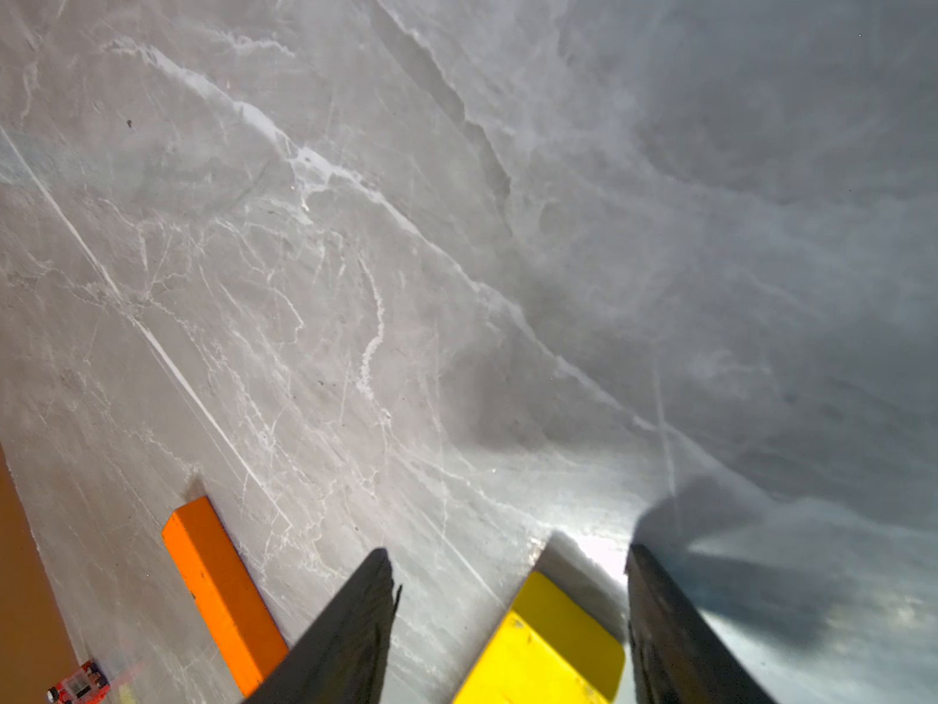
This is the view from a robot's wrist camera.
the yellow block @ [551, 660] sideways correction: 0.009 m right.
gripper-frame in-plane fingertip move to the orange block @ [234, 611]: 0.129 m left; 0.097 m down.
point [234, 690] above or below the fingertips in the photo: Below.
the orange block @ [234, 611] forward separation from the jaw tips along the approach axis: 0.049 m.
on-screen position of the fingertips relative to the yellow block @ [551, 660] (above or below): Above.
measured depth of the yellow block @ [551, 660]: 0.094 m.
